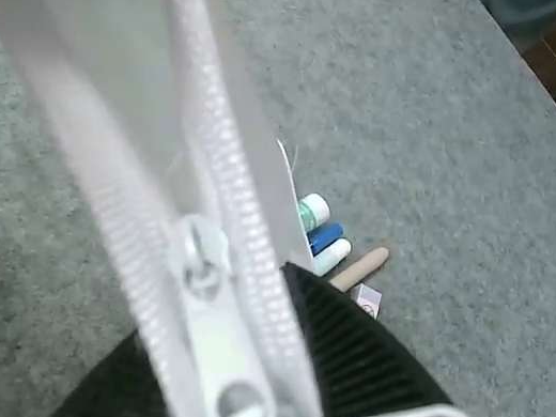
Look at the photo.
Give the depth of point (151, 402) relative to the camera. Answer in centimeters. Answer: 8 centimeters
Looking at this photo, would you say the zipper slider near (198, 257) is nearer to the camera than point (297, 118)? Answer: Yes
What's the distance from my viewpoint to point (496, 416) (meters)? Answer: 0.31 meters
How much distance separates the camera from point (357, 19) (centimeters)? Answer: 40 centimeters
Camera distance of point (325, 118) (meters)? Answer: 0.35 meters
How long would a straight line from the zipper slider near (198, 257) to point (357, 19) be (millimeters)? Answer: 362 millimeters
